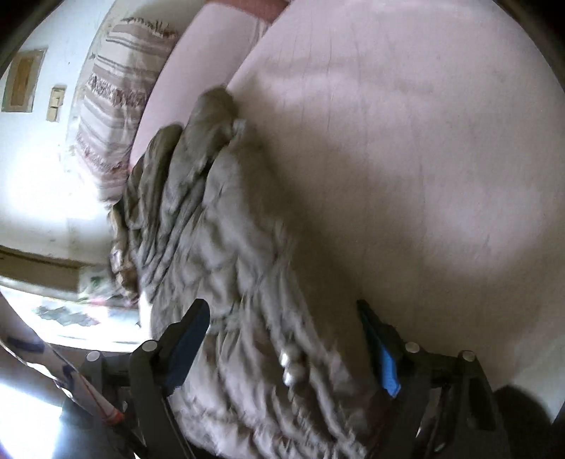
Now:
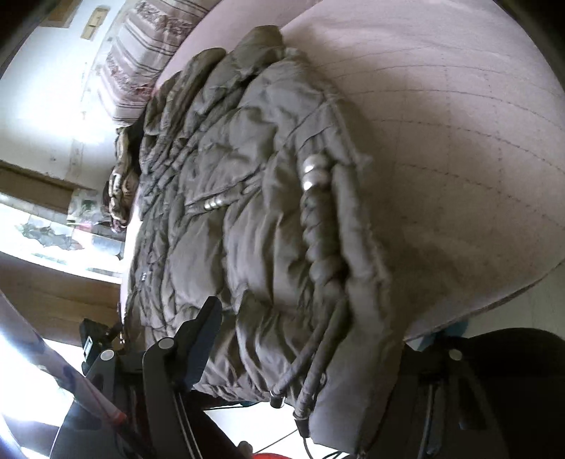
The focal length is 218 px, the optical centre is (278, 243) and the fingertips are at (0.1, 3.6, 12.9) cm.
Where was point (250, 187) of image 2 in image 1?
[230, 323]
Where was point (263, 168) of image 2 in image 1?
[237, 310]
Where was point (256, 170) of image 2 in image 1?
[231, 309]
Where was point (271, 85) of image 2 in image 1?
[221, 200]
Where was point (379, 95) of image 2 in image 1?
[337, 194]
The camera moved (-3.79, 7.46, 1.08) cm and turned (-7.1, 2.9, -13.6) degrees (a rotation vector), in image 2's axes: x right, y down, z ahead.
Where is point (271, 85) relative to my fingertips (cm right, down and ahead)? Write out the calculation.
Same point in image 1: (221, 200)
Lens distortion: too large to triangulate
Depth ≈ 16.1 cm
Right of the camera ≈ -0.7 cm
Down from the camera ≈ -14.4 cm
From the fingertips = (right, down, depth) − fingertips = (-0.7, -14.4, 16.1) − (0.1, 3.6, 12.9) = (-0.8, -18.0, 3.2) cm
Between the fingers? no
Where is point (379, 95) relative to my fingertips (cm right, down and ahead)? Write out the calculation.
Same point in image 1: (337, 194)
Lens distortion: too large to triangulate
Depth ≈ 13.3 cm
Right of the camera ≈ 8.2 cm
Down from the camera ≈ -12.1 cm
From the fingertips = (right, down, depth) − fingertips = (8.2, -12.1, 13.3) − (0.1, 3.6, 12.9) = (8.1, -15.7, 0.4) cm
Between the fingers? no
